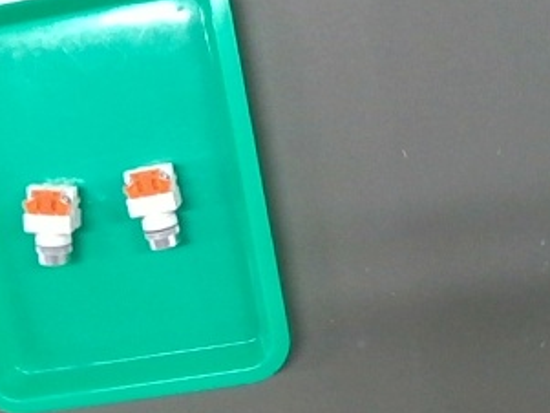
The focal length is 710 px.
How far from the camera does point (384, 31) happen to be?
537 millimetres

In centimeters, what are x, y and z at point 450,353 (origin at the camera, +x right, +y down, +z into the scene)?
(14.6, 12.2, 58.7)

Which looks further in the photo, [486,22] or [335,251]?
[335,251]

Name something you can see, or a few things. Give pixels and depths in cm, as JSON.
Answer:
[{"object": "tray", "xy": [209, 88], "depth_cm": 55.0}]

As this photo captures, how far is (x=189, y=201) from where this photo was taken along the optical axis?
568 millimetres

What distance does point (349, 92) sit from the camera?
21.54 inches

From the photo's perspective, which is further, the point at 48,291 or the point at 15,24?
the point at 48,291

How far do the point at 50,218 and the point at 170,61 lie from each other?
15.3cm

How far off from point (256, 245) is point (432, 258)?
0.143m

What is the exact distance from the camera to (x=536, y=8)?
20.83 inches

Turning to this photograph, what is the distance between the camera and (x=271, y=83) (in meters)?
0.548

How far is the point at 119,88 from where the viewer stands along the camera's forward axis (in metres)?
0.553

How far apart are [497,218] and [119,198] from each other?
30.2 centimetres

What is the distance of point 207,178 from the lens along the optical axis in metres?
0.564

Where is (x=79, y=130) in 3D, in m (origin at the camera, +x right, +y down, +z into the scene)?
(-0.155, -0.060, 0.561)

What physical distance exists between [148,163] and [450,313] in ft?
0.896

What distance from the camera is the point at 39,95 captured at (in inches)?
21.91
